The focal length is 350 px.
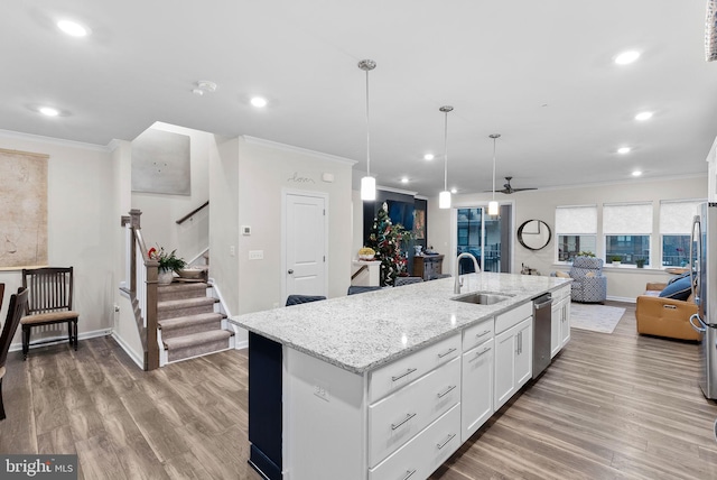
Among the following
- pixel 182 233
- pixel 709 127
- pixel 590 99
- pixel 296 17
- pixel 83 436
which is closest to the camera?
pixel 296 17

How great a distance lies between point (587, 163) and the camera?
582 cm

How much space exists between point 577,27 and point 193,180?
5.43 meters

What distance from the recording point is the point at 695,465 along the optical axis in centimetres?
218

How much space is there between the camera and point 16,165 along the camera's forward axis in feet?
13.8

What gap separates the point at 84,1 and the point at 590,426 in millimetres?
4242

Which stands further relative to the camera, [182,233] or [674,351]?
[182,233]

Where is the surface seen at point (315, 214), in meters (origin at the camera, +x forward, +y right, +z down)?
(5.11, -0.63, -0.37)

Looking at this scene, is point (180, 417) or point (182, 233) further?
point (182, 233)

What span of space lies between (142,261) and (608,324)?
6.70 meters

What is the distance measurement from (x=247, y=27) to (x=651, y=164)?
269 inches

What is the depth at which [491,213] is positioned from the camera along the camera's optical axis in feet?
14.5

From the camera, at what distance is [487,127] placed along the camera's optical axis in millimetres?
3953

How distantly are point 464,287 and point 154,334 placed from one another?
10.8ft

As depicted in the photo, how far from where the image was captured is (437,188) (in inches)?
344

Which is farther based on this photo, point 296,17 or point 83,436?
point 83,436

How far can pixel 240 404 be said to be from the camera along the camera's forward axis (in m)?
2.93

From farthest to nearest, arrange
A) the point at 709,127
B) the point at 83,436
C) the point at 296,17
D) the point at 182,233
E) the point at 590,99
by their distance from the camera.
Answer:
the point at 182,233
the point at 709,127
the point at 590,99
the point at 83,436
the point at 296,17

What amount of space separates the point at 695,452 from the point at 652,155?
4.57 metres

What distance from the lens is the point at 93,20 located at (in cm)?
203

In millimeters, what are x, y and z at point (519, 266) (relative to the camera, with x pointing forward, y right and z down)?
(8984, 4145, 679)

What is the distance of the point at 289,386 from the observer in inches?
73.9

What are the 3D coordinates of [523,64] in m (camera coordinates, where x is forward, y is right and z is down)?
(2.53, 1.20, -1.27)
